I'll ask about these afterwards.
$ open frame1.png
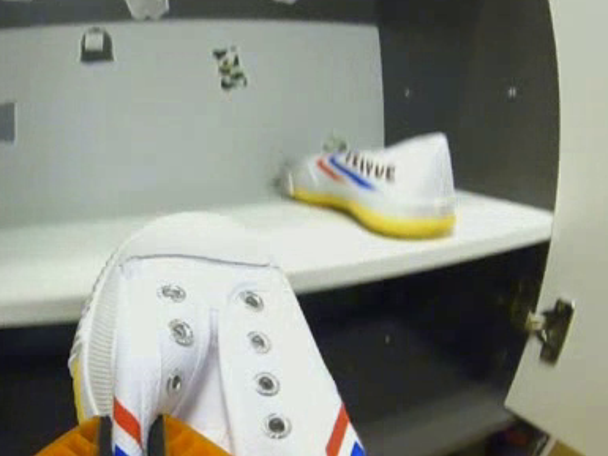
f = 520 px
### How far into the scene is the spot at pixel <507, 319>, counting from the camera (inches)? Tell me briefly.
I'd estimate 16.9 inches.

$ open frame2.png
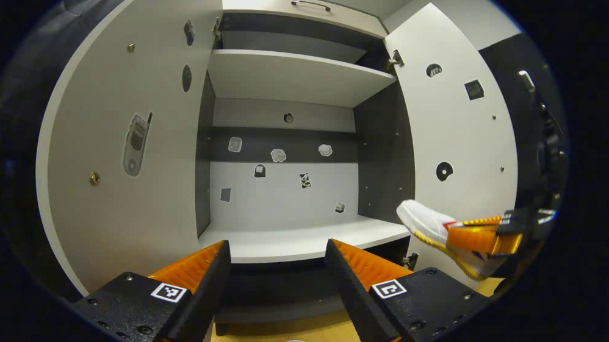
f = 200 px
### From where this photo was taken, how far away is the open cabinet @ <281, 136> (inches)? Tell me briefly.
Somewhere near 23.7 inches.

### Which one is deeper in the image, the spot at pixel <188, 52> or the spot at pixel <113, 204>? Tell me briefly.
The spot at pixel <188, 52> sits farther back.

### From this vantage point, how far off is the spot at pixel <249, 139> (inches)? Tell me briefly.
Its depth is about 22.5 inches.

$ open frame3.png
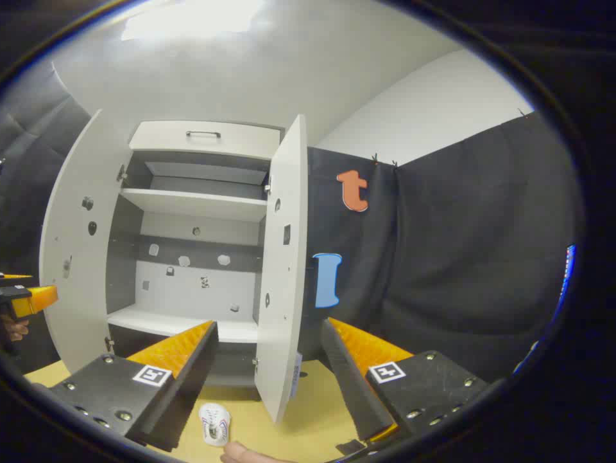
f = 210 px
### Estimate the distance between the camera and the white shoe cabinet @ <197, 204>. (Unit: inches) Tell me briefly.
Roughly 23.5 inches from the viewpoint.

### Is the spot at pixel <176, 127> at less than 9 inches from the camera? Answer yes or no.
no

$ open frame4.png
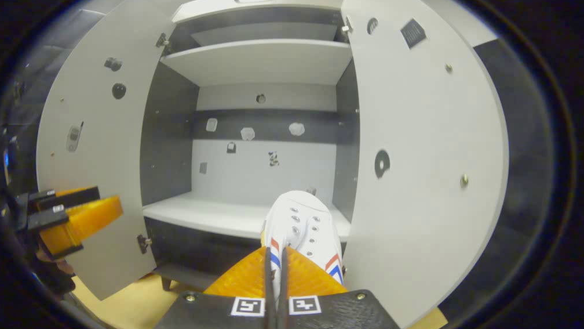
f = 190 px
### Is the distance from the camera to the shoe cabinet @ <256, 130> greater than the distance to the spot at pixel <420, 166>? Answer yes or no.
yes

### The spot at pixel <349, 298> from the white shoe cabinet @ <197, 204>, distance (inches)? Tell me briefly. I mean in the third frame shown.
roughly 35.1 inches

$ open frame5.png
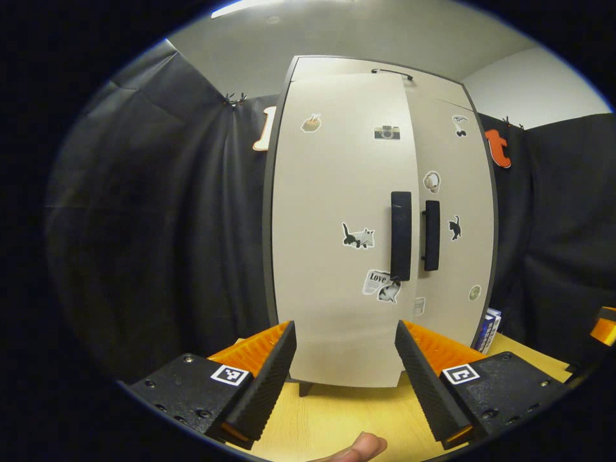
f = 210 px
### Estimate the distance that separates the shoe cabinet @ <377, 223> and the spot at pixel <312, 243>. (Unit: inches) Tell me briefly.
Roughly 3.8 inches.

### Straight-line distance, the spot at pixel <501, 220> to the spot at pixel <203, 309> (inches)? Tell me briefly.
Roughly 54.3 inches.

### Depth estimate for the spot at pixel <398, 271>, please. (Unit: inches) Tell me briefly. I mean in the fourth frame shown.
5.7 inches.

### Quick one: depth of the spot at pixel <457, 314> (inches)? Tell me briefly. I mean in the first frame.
Roughly 19.7 inches from the viewpoint.

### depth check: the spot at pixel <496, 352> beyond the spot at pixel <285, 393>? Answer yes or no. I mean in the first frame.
yes

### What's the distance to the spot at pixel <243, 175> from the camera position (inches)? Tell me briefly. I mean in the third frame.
29.0 inches.

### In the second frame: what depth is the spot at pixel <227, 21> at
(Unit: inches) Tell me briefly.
Close to 13.1 inches.

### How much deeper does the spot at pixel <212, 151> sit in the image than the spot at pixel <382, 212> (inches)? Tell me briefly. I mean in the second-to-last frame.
The spot at pixel <212, 151> sits 15.3 inches further back.

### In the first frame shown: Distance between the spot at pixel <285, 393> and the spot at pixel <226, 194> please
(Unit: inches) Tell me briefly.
Close to 16.8 inches.

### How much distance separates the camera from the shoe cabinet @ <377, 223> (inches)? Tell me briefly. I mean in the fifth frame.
10.3 inches.

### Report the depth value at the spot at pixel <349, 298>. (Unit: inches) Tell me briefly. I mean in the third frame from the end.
Maybe 41.1 inches.

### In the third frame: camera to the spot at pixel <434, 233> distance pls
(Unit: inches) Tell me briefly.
Around 37.9 inches.

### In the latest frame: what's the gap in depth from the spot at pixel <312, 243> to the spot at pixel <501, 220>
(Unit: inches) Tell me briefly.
That's about 14.0 inches.

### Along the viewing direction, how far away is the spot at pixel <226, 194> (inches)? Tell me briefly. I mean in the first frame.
I'd estimate 22.0 inches.

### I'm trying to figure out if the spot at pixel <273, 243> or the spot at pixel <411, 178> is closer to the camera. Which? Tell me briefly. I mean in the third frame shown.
The spot at pixel <273, 243> is closer.

